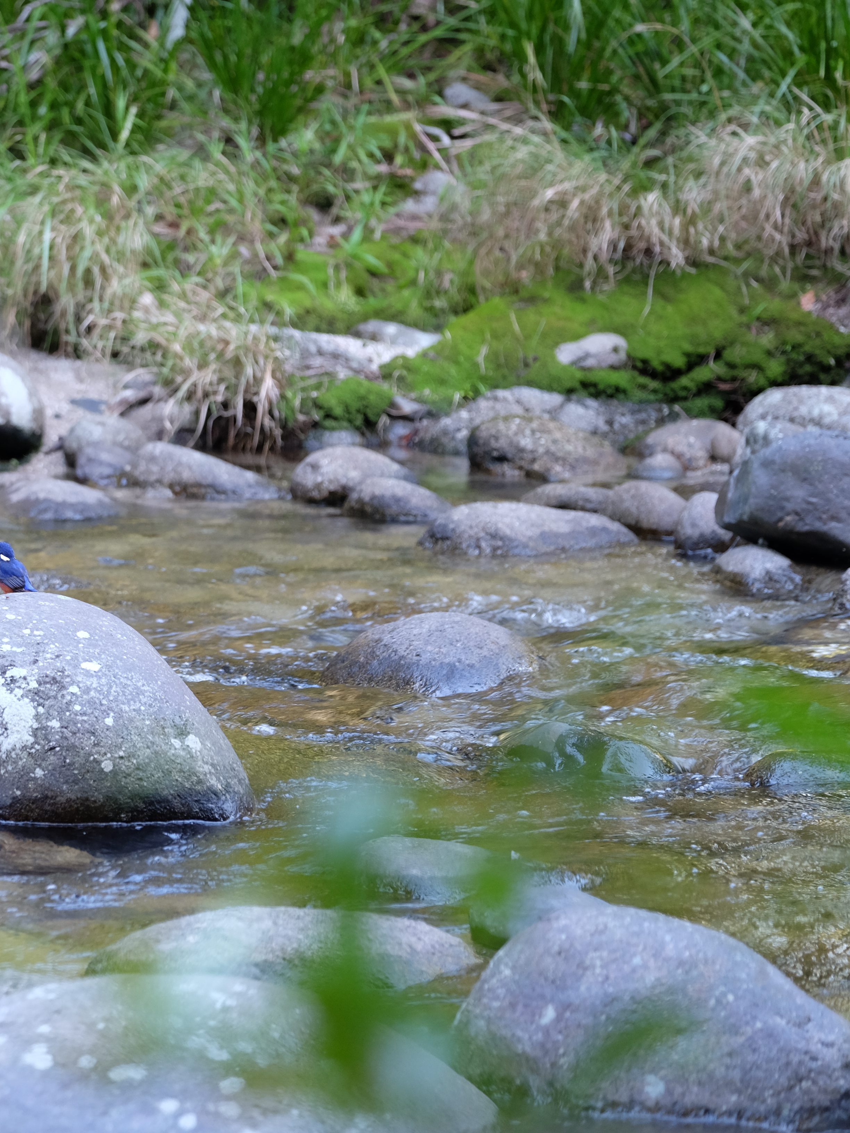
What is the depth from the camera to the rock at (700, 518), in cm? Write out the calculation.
Edge pixels: (703, 491), (703, 552)
True size parallel to the image plane ≈ 14.1 cm
Size in pixels = 552 - 491 = 61 px
Focal length ≈ 9820 px
Depth = focal length * true size / size in pixels = 9820 * 14.1 / 61 = 2269.9 cm
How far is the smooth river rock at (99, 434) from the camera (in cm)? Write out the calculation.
Edge pixels: (62, 444), (144, 433)
True size parallel to the image plane ≈ 21.0 cm
Size in pixels = sqrt((144 - 62)^2 + (444 - 433)^2) = 83 px
Depth = focal length * true size / size in pixels = 9820 * 21.0 / 83 = 2484.6 cm
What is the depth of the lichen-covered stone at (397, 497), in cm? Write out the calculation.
Edge pixels: (347, 496), (451, 506)
True size parallel to the image plane ≈ 24.7 cm
Size in pixels = sqrt((451 - 347)^2 + (506 - 496)^2) = 104 px
Depth = focal length * true size / size in pixels = 9820 * 24.7 / 104 = 2332.2 cm
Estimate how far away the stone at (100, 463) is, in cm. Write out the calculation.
Edge pixels: (75, 458), (133, 458)
True size parallel to the image plane ≈ 14.5 cm
Size in pixels = 133 - 75 = 58 px
Depth = focal length * true size / size in pixels = 9820 * 14.5 / 58 = 2455.0 cm
